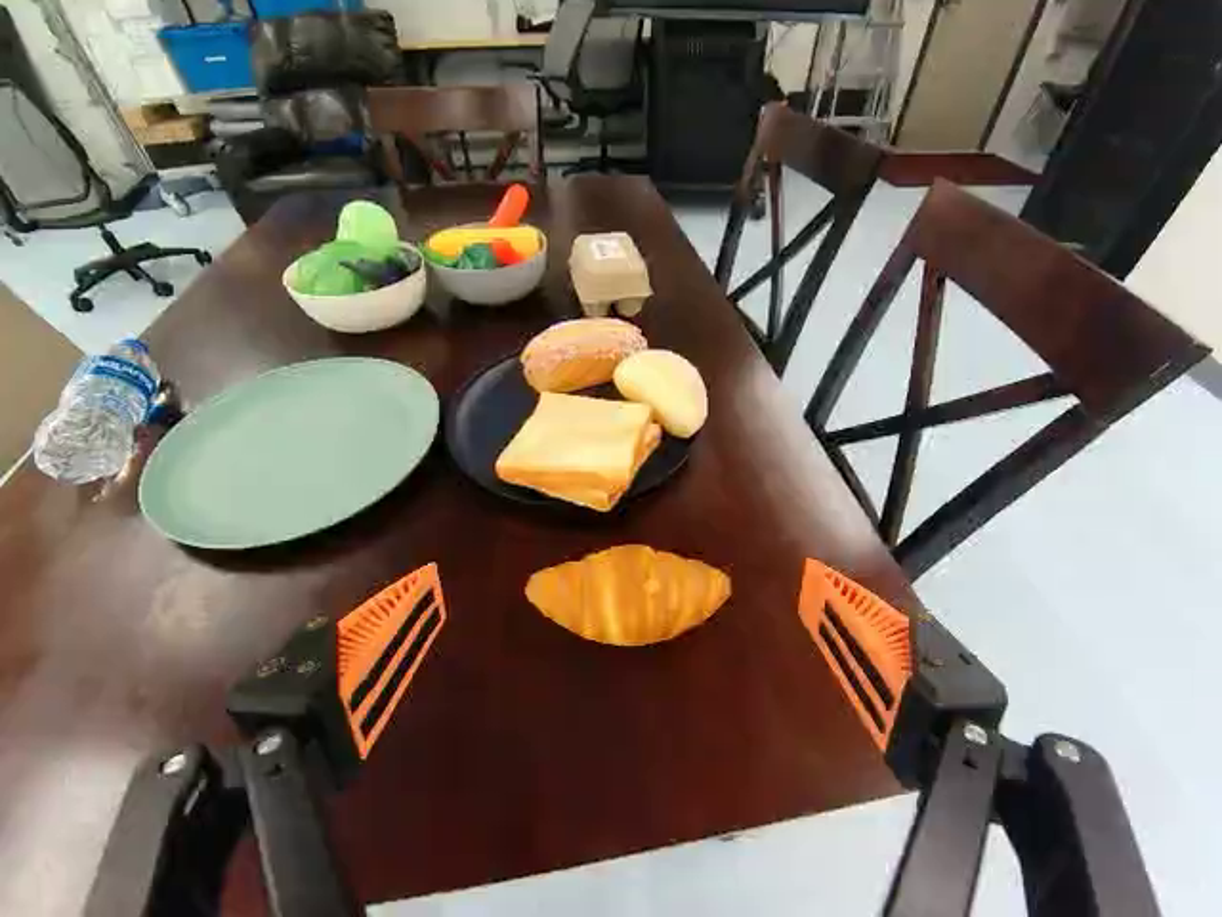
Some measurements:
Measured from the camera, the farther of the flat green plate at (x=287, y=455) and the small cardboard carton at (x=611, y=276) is the small cardboard carton.
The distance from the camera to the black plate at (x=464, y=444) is 43.4 centimeters.
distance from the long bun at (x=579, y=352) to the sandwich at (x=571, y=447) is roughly 13.6 centimeters
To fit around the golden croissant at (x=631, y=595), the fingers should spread 6.6 centimeters.
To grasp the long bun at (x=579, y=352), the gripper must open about 7.3 centimeters.
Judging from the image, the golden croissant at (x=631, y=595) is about 14.1 centimeters long.
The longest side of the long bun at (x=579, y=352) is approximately 12.9 centimeters.
